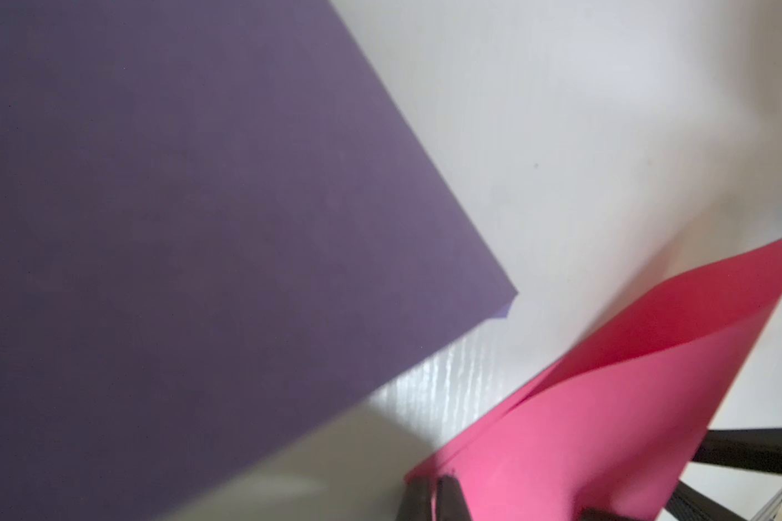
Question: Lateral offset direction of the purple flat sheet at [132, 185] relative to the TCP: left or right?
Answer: Left, as far as I can tell.

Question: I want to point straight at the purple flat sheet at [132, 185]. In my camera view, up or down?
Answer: Go up.

